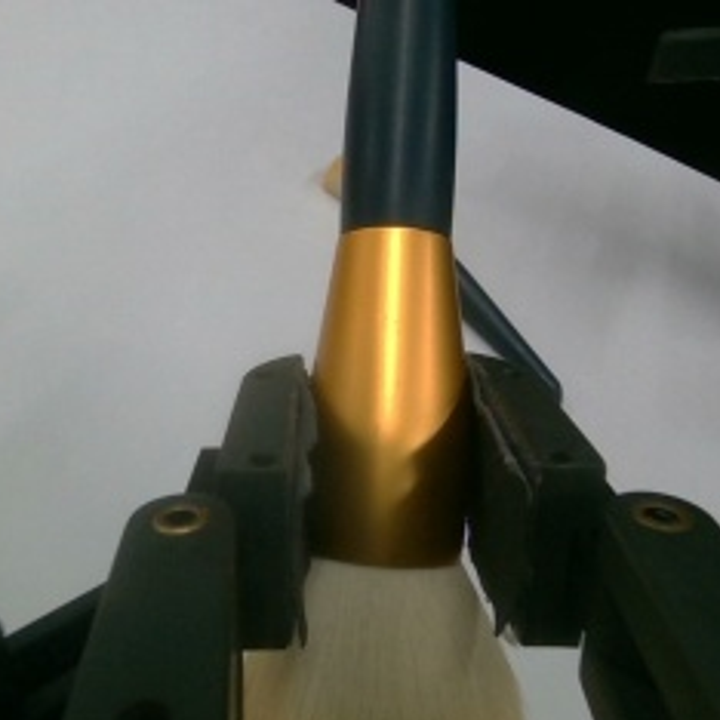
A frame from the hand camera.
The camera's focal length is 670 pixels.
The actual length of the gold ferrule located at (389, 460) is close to 40mm.
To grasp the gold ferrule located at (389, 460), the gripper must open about 19mm.
